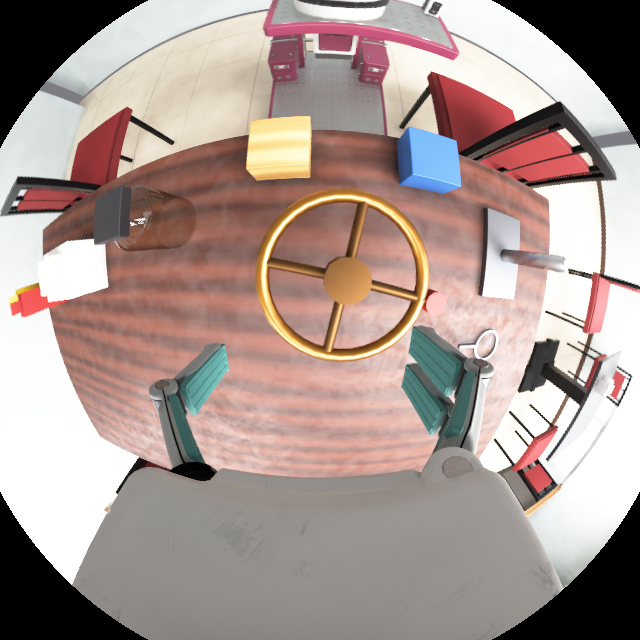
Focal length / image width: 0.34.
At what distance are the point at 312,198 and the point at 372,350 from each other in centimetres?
17.8

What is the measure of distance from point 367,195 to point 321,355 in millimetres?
181

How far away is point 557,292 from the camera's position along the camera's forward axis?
44.35 inches

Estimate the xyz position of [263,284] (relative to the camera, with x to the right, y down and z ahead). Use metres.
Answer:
(-0.059, -0.037, 0.223)

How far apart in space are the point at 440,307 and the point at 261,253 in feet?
0.678

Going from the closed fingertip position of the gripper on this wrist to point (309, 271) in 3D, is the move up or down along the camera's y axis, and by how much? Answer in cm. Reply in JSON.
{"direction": "up", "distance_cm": 7.5}

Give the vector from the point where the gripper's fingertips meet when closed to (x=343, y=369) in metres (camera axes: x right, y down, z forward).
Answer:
(0.046, 0.070, 0.281)

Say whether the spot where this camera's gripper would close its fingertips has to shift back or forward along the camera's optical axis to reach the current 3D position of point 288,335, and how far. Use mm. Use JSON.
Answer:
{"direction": "forward", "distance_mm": 112}

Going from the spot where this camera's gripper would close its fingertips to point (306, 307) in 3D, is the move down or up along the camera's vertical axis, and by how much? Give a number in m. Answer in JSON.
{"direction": "up", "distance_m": 0.046}

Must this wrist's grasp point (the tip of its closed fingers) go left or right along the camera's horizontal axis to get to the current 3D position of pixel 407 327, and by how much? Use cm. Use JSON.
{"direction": "right", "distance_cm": 10.2}

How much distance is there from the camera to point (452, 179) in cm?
24.8

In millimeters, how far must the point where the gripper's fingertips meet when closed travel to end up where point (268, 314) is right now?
122

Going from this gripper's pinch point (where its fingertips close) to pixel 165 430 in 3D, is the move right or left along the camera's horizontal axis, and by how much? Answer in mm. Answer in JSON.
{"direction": "left", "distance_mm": 56}

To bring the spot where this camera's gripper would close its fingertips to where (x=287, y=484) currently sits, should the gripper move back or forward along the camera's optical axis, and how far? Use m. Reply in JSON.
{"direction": "back", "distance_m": 0.093}

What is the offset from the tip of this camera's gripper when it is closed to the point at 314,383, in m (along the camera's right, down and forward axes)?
(-0.009, 0.100, 0.291)

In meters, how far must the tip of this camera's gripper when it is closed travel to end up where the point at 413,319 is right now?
0.154

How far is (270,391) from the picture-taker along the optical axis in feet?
1.395

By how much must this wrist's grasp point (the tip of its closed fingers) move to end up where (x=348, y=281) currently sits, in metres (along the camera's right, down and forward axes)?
(0.029, -0.062, 0.080)

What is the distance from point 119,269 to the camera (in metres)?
0.341

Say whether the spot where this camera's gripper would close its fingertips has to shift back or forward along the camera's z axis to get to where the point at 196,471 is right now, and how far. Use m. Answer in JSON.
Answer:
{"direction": "back", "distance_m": 0.087}
